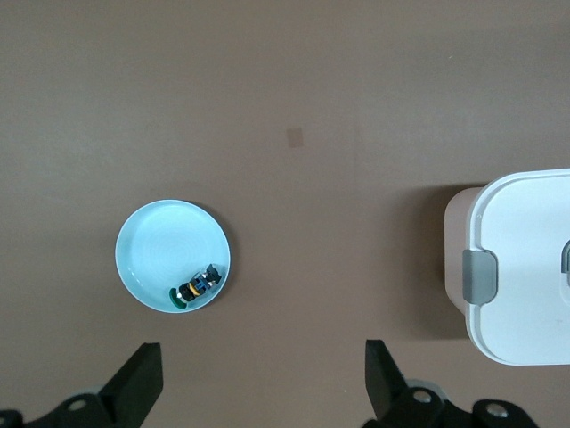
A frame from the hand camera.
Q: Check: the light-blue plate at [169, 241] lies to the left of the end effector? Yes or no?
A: yes
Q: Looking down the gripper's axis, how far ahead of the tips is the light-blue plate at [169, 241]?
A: ~40.0 centimeters
